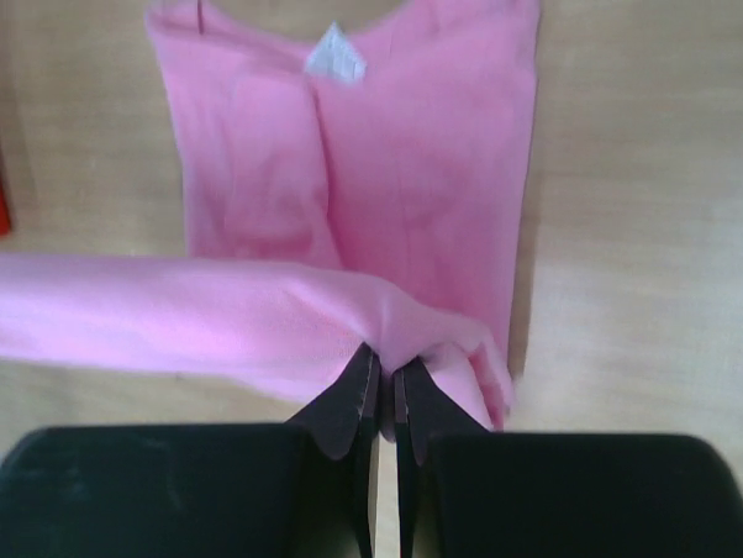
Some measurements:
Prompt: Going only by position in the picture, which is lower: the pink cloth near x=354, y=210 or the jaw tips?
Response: the jaw tips

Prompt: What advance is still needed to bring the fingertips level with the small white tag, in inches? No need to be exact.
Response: 7 inches

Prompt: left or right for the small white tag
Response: left

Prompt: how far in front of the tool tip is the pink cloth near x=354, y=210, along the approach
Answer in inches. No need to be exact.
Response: 5 inches

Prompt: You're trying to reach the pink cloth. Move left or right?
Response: left

